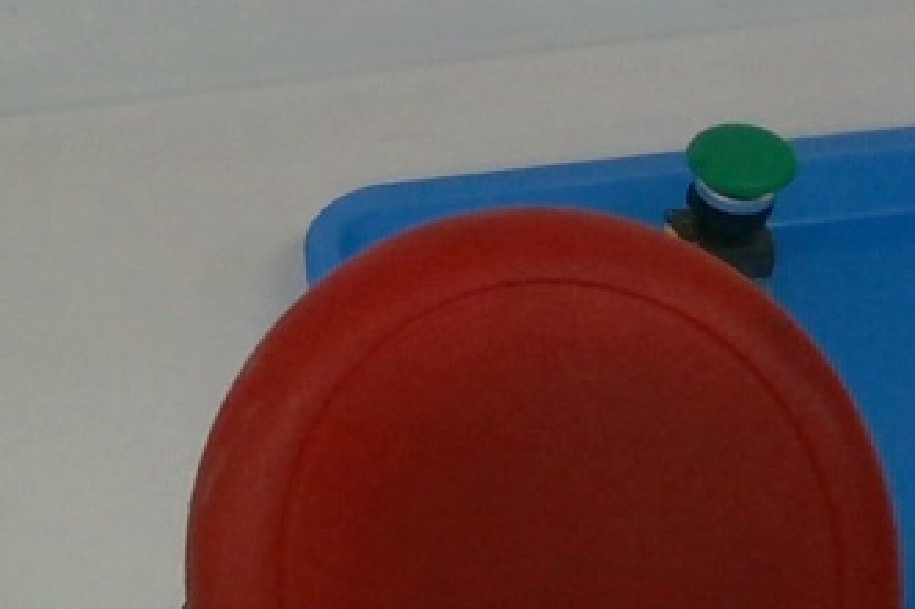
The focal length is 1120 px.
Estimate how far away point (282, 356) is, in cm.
6.4
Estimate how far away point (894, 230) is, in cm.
47.8
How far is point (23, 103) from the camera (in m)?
0.598
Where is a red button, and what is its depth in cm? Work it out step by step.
Location: (549, 552)
Edges: (188, 548), (899, 548)
Size in the image = 899 - 188 = 711 px
True size ≈ 4.0 cm
Depth = focal length × true size / size in the image = 1120 × 4.0 / 711 = 6.3 cm
